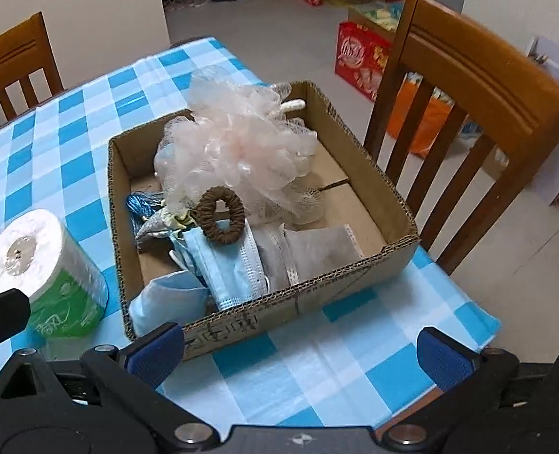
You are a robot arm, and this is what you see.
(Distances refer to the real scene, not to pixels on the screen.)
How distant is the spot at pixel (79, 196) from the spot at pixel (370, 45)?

Roughly 1.60 metres.

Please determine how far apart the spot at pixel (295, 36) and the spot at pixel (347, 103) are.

Roughly 0.90 metres.

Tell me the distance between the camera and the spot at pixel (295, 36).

Roughly 2.31 metres.

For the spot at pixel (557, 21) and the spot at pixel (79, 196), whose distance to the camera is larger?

The spot at pixel (557, 21).

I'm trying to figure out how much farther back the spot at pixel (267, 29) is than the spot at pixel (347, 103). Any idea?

Roughly 0.61 metres.

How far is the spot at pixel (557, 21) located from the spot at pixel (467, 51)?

Roughly 1.05 metres.

